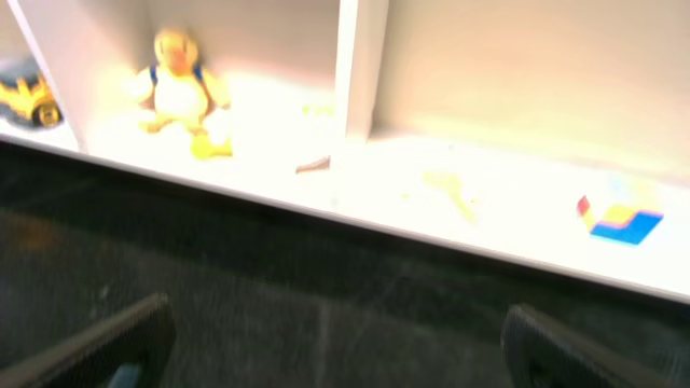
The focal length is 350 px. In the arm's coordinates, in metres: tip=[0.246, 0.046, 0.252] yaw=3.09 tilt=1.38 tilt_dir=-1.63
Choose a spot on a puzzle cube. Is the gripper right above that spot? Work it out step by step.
Puzzle cube: pixel (619, 210)
Spot straight below the gripper: below the picture
Gap right in the picture ≈ 0.267 m
Gap up in the picture ≈ 0.202 m
Picture right, in the arm's axes = (cos(yaw), sin(yaw)) = (cos(3.09), sin(3.09)) = (-0.999, 0.052)
Picture up, in the arm's axes = (-sin(yaw), cos(yaw)) = (-0.052, -0.999)
Move = gap right * picture right + gap up * picture up = 0.267 * (-0.999, 0.052) + 0.202 * (-0.052, -0.999) = (-0.277, -0.188) m
Goal = tip + move = (0.246, 0.046) + (-0.277, -0.188) = (-0.031, -0.142) m
Distance to move = sqrt((-0.277)^2 + (-0.188)^2) = 0.335 m
Lined up (within 0.02 m)? 0.335 >= 0.02, so no
